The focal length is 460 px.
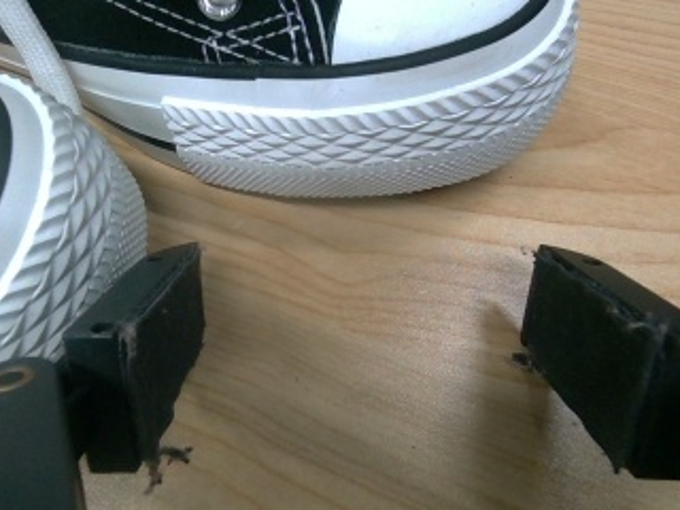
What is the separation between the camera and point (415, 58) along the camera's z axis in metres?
0.089

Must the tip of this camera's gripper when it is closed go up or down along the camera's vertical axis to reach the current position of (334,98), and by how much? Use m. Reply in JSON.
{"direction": "up", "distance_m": 0.038}

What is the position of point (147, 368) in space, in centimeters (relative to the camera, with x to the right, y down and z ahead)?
(-2.7, 1.6, 6.4)

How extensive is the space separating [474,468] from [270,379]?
4.7cm

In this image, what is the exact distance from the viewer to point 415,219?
0.404 ft

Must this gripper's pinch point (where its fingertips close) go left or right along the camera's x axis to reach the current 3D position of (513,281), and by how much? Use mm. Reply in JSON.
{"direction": "right", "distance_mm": 39}

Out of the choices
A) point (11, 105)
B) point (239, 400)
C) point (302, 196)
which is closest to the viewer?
point (11, 105)

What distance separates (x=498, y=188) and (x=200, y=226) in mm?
81

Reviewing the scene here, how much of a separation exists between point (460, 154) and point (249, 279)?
58 millimetres

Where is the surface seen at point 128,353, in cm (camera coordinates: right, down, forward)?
(-2.8, 1.3, 6.0)

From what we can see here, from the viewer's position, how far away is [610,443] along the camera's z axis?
7.0 cm

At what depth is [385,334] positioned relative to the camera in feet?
0.357

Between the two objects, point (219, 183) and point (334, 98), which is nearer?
point (334, 98)

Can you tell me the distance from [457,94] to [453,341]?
0.054 m

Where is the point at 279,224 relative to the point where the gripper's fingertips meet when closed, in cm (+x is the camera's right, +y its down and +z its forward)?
(-2.0, -1.5, 0.9)

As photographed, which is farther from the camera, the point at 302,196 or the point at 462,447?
the point at 302,196

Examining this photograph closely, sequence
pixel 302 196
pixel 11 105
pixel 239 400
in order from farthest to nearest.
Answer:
pixel 302 196
pixel 239 400
pixel 11 105

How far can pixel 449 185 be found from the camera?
128 millimetres

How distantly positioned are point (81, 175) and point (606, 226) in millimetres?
124

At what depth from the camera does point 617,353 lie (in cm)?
6.9

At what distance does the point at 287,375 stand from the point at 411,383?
0.028m

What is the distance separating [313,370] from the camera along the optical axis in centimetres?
10.5

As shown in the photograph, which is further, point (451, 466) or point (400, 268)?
point (400, 268)

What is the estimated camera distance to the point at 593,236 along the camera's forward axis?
12.2cm

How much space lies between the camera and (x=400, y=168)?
4.13 inches

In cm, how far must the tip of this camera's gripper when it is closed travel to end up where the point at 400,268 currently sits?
1.3

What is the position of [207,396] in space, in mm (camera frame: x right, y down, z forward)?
(-30, 32, 102)
